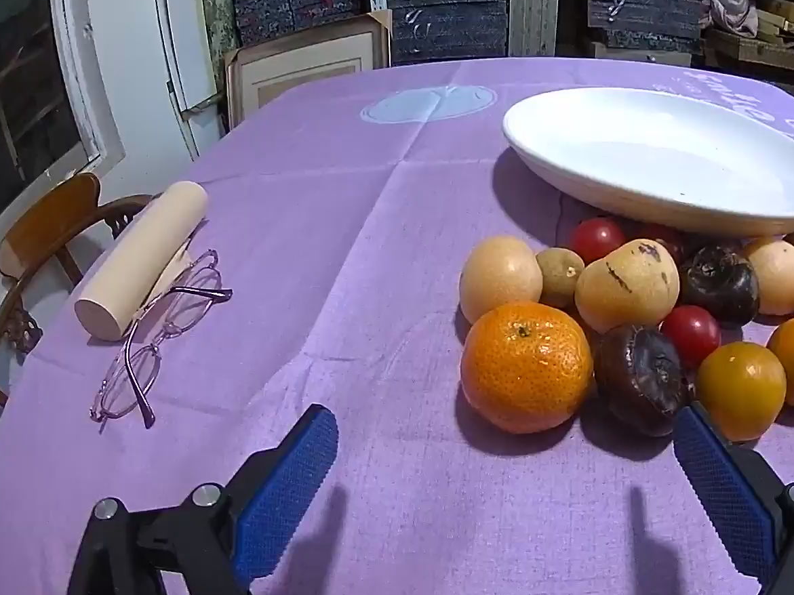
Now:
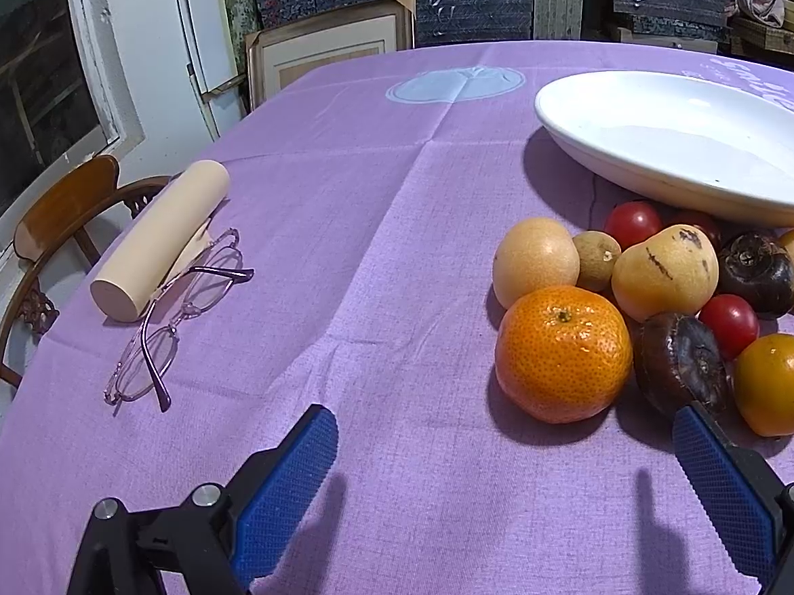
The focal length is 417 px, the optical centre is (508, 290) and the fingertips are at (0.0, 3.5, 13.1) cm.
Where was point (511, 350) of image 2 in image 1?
[474, 364]
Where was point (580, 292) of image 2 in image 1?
[540, 307]
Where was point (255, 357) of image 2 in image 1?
[235, 374]
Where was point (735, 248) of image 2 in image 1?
[697, 260]
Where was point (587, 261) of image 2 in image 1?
[550, 277]
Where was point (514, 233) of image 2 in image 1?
[478, 252]
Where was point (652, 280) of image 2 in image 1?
[612, 293]
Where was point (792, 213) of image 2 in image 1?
[756, 224]
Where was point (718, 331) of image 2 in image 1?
[679, 341]
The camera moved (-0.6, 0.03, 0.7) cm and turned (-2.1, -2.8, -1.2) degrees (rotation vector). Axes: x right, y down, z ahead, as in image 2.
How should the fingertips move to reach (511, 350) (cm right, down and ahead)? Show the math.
Match in image 1: (474, 364)
Lens distortion: small
Corrected for the turn = (474, 364) rotated by (2.1, 2.8, 1.2) degrees = (493, 348)
Parallax in x = 493 − 511 = -18 px
Pixels from centre = 493 − 508 = -15 px
Depth = (focal length × move right − pixels from centre × move ahead) / parallax = (417 × (-0.6) − (-15) × 0.7) / (-18) = (-250.2 − (-10.5)) / (-18) = -239.7 / (-18) = 13.3 cm
Right of the camera = (x − centre x) × depth / focal length = (511 − 508) × 13.3 / 417 = 0.1 cm
Down from the camera = (y − centre y) × depth / focal length = (350 − 290) × 13.3 / 417 = 1.9 cm
Offset = (right, down, depth) − fingertips = (0.1, 1.9, 13.3) − (0.0, 3.5, 13.1) = (0.1, -1.6, 0.2) cm
Would the fingertips close on that exact spot? maybe
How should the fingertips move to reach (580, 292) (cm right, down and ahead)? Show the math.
Match in image 1: (540, 307)
Lens distortion: small
Corrected for the turn = (540, 307) rotated by (2.1, 2.8, 1.2) degrees = (560, 293)
Parallax in x = 560 − 580 = -20 px
Pixels from centre = 560 − 508 = 52 px
Depth = (focal length × move right − pixels from centre × move ahead) / parallax = (417 × (-0.6) − 52 × 0.7) / (-20) = (-250.2 − 36.4) / (-20) = -286.6 / (-20) = 14.3 cm
Right of the camera = (x − centre x) × depth / focal length = (580 − 508) × 14.3 / 417 = 2.5 cm
Down from the camera = (y − centre y) × depth / focal length = (292 − 290) × 14.3 / 417 = 0.1 cm
Offset = (right, down, depth) − fingertips = (2.5, 0.1, 14.3) − (0.0, 3.5, 13.1) = (2.5, -3.4, 1.2) cm
Would the fingertips close on that exact spot? no
